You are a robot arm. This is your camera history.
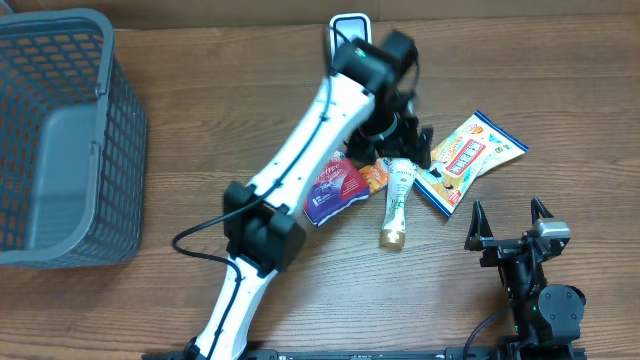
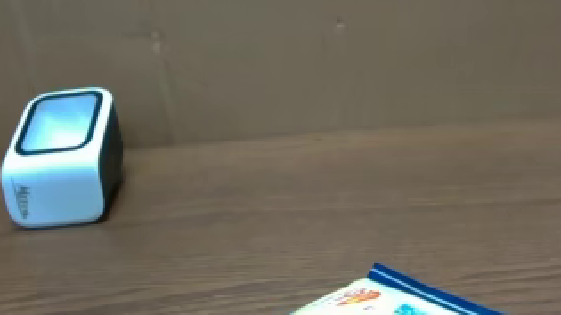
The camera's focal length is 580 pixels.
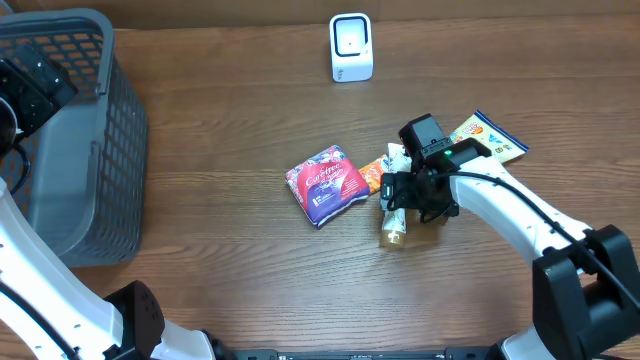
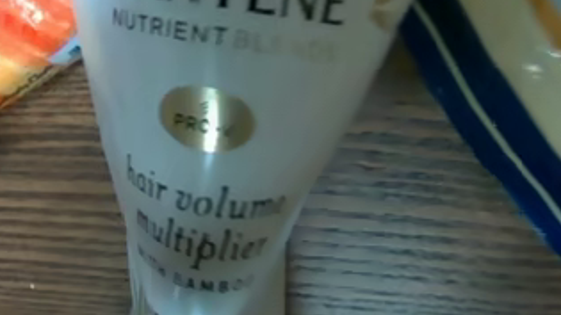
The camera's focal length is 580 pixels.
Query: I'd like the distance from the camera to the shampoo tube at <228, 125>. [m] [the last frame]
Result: Around 0.070m.
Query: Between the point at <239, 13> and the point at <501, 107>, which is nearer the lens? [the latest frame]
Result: I'd say the point at <239, 13>.
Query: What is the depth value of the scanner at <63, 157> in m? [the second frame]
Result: About 0.495m from the camera.
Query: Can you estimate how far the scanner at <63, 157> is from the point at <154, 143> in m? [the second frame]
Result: Roughly 0.171m.
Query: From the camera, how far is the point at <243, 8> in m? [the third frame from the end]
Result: 0.586m.
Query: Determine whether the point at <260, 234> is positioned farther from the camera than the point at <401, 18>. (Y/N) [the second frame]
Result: N
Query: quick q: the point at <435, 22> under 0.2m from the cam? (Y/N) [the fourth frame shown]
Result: Y
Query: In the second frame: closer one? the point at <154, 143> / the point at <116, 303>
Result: The point at <116, 303>.
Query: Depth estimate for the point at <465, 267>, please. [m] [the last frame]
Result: 0.136m.
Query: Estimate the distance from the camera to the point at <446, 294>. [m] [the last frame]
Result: Approximately 0.139m.
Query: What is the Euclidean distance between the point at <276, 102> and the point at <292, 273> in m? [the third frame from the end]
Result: Close to 0.256m.
